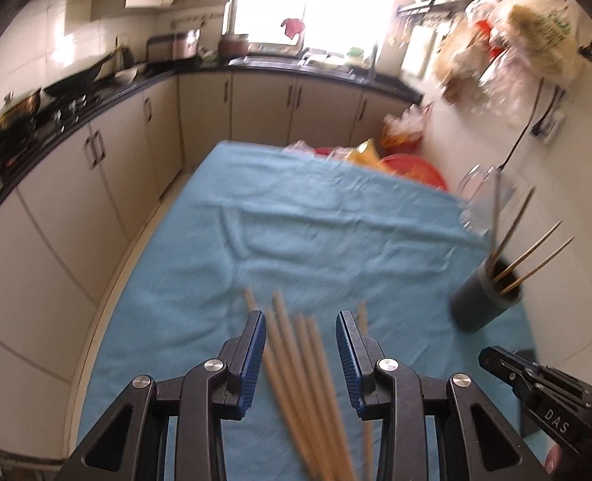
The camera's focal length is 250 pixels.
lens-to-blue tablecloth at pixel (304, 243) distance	364 mm
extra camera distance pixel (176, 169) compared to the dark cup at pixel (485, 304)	1267 mm
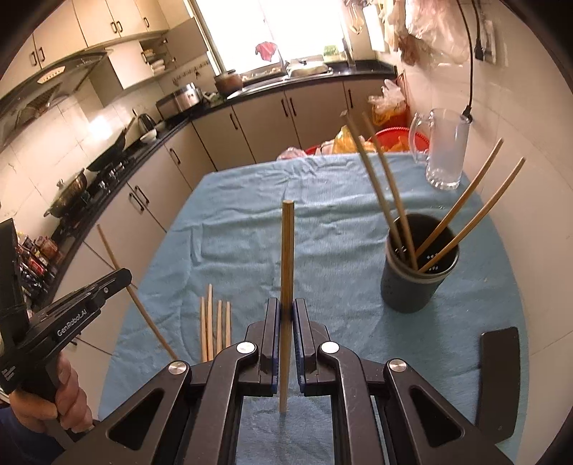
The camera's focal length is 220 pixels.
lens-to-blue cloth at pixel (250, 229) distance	412 mm
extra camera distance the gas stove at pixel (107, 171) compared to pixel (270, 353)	847 mm
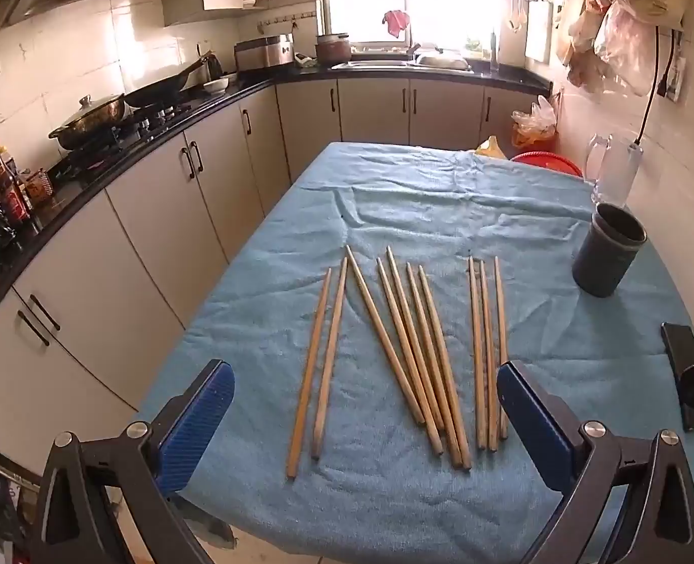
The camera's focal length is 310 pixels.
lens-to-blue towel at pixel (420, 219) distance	442 mm
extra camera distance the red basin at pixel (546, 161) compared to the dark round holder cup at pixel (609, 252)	592 mm
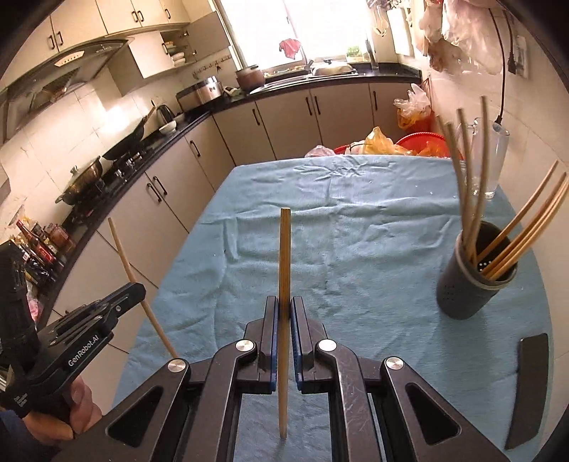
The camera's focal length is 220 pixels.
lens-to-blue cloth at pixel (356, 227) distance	338 mm
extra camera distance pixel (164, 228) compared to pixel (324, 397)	859 mm
